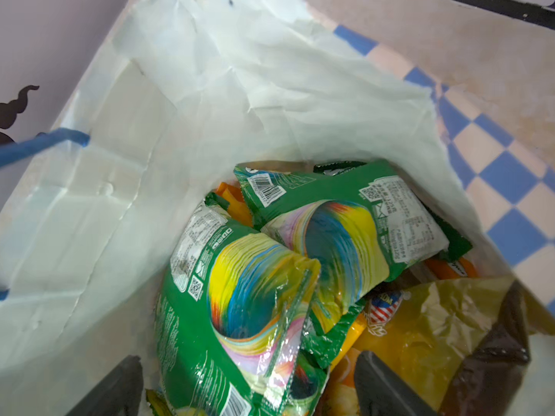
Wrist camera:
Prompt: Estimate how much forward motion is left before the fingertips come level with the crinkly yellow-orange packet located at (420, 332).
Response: The crinkly yellow-orange packet located at (420, 332) is 46mm ahead.

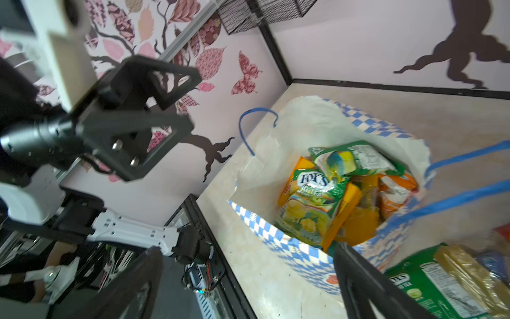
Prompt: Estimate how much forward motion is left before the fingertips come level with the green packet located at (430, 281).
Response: The green packet located at (430, 281) is 112mm ahead.

